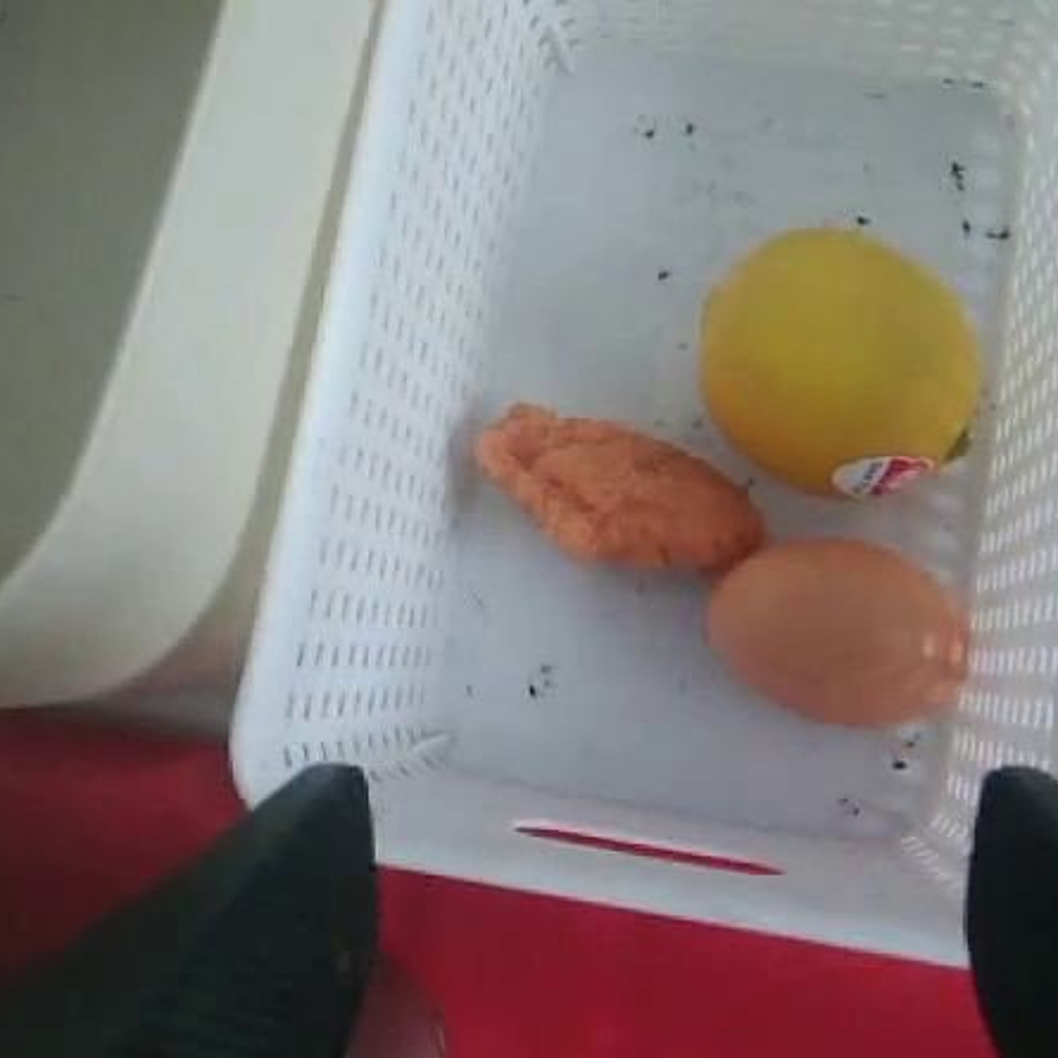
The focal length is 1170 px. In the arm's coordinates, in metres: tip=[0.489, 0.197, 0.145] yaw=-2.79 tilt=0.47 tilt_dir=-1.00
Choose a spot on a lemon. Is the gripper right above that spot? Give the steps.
Lemon: pixel (840, 357)
Going straight down, the gripper lands at: (730, 731)
Offset right in the picture ≈ 0.023 m
Offset up in the picture ≈ 0.082 m
Picture right, in the arm's axes = (cos(yaw), sin(yaw)) = (cos(-2.79), sin(-2.79)) = (-0.939, -0.344)
Picture up, in the arm's axes = (-sin(yaw), cos(yaw)) = (0.344, -0.939)
Move = offset right × picture right + offset up × picture up = 0.023 × (-0.939, -0.344) + 0.082 × (0.344, -0.939) = (0.007, -0.085) m
Target = tip + move = (0.489, 0.197) + (0.007, -0.085) = (0.496, 0.112) m
Length of the move = √(0.007² + (-0.085)²) = 0.085 m
Lined up (within 0.02 m)? 0.085 ≥ 0.02, so no
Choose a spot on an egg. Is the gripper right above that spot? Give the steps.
Egg: pixel (838, 628)
Going straight down, the gripper lands at: (730, 731)
Offset right in the picture ≈ 0.024 m
Offset up in the picture ≈ 0.025 m
Picture right, in the arm's axes = (cos(yaw), sin(yaw)) = (cos(-2.79), sin(-2.79)) = (-0.939, -0.344)
Picture up, in the arm's axes = (-sin(yaw), cos(yaw)) = (0.344, -0.939)
Move = offset right × picture right + offset up × picture up = 0.024 × (-0.939, -0.344) + 0.025 × (0.344, -0.939) = (-0.014, -0.032) m
Target = tip + move = (0.489, 0.197) + (-0.014, -0.032) = (0.475, 0.165) m
Length of the move = √((-0.014)² + (-0.032)²) = 0.035 m
Lined up (within 0.02 m)? 0.035 ≥ 0.02, so no
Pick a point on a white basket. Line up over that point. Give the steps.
White basket: pixel (1054, 476)
Going straight down, the gripper lands at: (730, 731)
Offset right in the picture ≈ 0.064 m
Offset up in the picture ≈ 0.055 m
Picture right, in the arm's axes = (cos(yaw), sin(yaw)) = (cos(-2.79), sin(-2.79)) = (-0.939, -0.344)
Picture up, in the arm's axes = (-sin(yaw), cos(yaw)) = (0.344, -0.939)
Move = offset right × picture right + offset up × picture up = 0.064 × (-0.939, -0.344) + 0.055 × (0.344, -0.939) = (-0.041, -0.074) m
Target = tip + move = (0.489, 0.197) + (-0.041, -0.074) = (0.448, 0.123) m
Length of the move = √((-0.041)² + (-0.074)²) = 0.085 m
Lined up before the move (within 0.02 m)? 0.085 ≥ 0.02, so no
